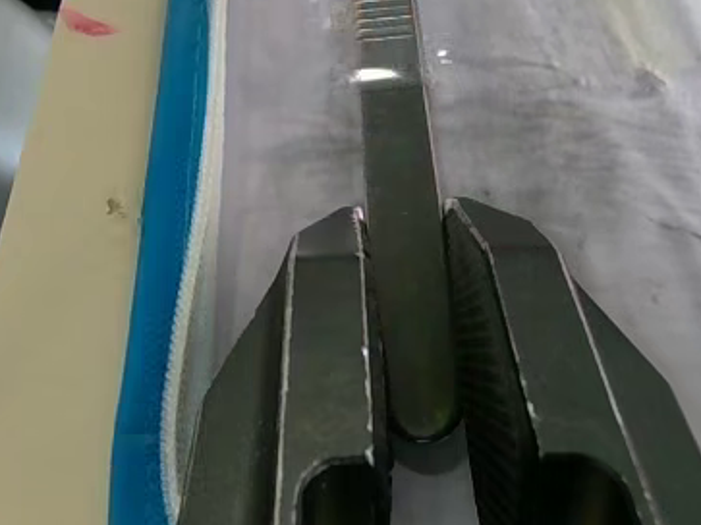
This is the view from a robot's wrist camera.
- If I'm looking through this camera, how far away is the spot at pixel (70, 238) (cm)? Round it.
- The spot at pixel (70, 238) sits about 11 cm away.
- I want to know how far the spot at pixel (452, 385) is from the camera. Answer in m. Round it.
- 0.09 m, roughly.
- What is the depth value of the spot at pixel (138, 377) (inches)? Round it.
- Close to 4 in.
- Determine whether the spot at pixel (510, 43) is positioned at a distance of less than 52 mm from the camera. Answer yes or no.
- No
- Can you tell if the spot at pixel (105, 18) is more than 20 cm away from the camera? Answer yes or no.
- No
